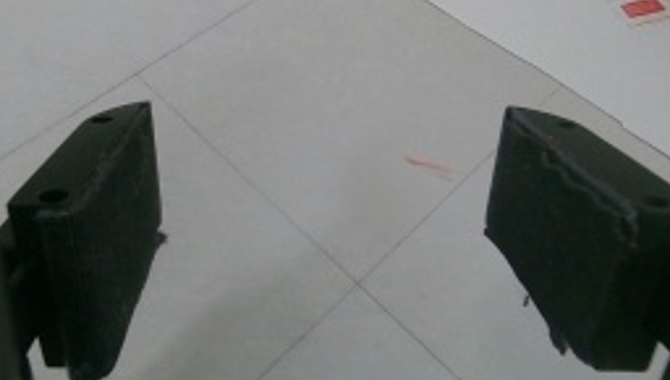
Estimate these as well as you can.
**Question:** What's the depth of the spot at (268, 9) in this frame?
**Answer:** 7.4 inches

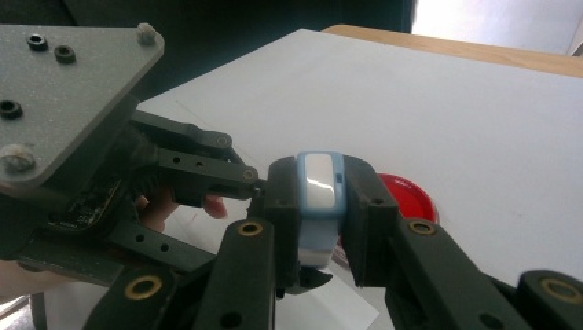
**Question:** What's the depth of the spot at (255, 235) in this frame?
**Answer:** 2.7 inches

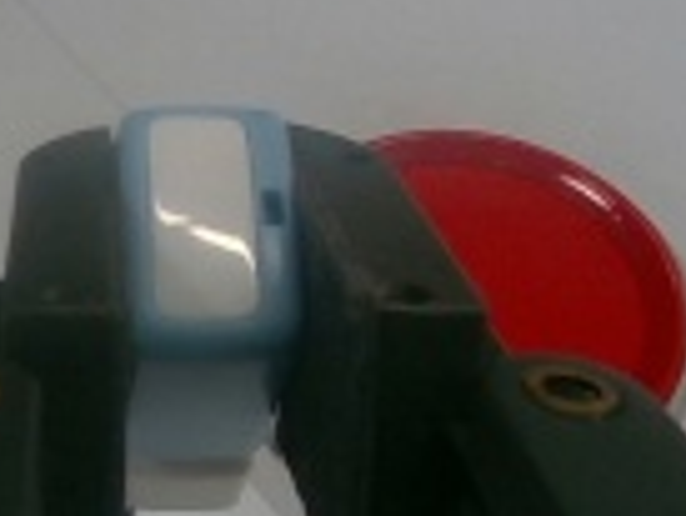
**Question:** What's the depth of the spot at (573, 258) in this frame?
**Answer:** 8.5 inches

